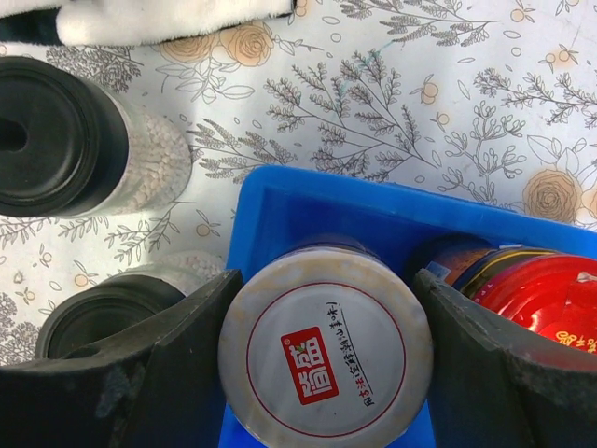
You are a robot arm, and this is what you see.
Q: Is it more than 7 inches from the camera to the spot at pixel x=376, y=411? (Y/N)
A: N
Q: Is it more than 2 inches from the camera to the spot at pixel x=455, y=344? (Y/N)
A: Y
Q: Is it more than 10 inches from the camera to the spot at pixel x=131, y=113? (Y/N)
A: N
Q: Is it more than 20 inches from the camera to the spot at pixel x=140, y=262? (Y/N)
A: N
